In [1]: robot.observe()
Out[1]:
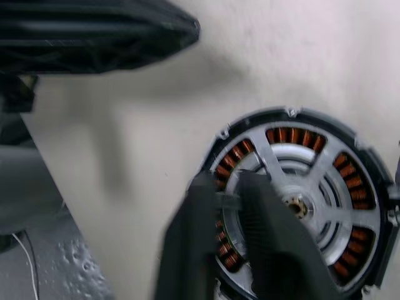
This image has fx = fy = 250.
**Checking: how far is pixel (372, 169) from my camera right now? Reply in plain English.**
That's 9.1 cm.

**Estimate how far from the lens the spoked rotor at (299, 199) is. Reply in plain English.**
I'd say 9.4 cm.

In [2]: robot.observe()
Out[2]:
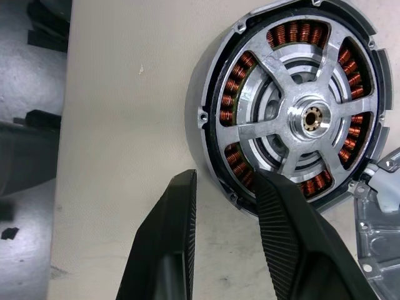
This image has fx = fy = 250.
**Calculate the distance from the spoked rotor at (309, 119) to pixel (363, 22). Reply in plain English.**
roughly 5.1 cm

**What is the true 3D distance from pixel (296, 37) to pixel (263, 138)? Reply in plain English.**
About 4.4 cm.

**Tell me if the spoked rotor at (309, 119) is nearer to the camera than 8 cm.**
No

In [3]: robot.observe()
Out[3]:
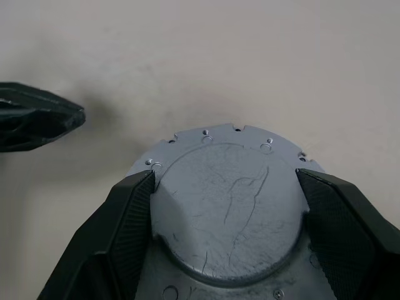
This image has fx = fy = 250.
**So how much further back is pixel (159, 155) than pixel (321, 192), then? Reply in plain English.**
About 2.8 cm.

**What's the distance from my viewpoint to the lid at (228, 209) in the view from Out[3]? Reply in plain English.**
8.7 cm, roughly.

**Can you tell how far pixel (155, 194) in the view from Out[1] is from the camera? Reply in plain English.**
Depth: 14.2 cm.

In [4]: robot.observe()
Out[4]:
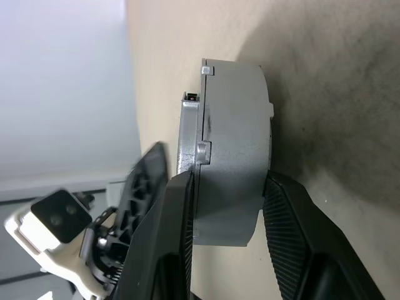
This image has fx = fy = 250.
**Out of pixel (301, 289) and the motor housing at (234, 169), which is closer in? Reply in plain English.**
Pixel (301, 289) is closer.

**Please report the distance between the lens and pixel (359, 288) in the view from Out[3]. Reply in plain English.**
Looks like 6.1 cm.

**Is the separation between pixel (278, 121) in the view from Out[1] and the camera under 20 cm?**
Yes

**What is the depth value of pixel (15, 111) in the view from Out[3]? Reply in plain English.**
About 10.6 cm.

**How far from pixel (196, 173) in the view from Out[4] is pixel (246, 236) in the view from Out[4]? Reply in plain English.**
Around 3.4 cm, point to point.

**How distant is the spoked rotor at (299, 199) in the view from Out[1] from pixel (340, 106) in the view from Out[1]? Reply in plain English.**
I'd say 7.6 cm.

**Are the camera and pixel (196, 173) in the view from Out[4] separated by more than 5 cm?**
Yes

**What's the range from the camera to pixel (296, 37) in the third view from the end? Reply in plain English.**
Roughly 10.3 cm.

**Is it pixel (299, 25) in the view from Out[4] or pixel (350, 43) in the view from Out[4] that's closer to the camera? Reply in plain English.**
Pixel (350, 43) in the view from Out[4], by the look of it.

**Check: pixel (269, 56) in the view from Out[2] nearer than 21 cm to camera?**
Yes

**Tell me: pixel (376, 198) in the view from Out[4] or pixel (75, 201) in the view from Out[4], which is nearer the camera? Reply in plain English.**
Pixel (376, 198) in the view from Out[4] is closest.

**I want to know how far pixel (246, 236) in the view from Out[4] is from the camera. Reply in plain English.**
That's 9.9 cm.

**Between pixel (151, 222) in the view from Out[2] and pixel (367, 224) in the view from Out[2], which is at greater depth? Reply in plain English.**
Pixel (367, 224) in the view from Out[2], I'd say.

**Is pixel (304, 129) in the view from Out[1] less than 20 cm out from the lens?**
Yes

